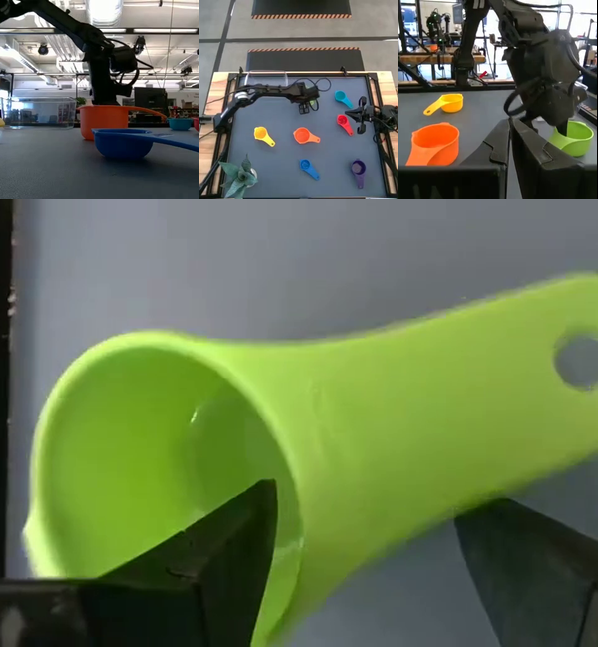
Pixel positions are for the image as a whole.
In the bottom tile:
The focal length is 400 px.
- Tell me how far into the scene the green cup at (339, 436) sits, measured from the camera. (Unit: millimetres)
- 69mm
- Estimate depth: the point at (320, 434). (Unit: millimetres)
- 68mm
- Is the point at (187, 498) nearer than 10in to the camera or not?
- Yes
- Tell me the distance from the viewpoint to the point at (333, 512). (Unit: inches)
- 2.7in
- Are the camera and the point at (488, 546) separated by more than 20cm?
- No
